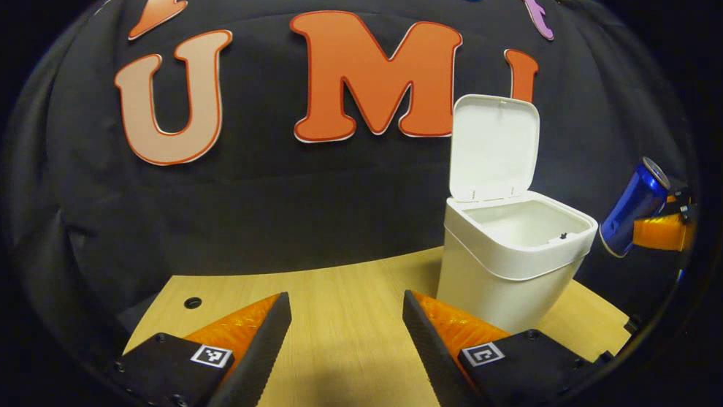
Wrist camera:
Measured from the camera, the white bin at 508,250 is 20 cm away.
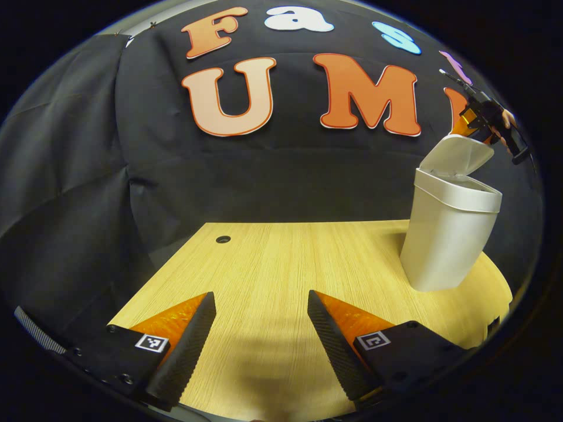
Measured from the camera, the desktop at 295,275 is 43 cm away.
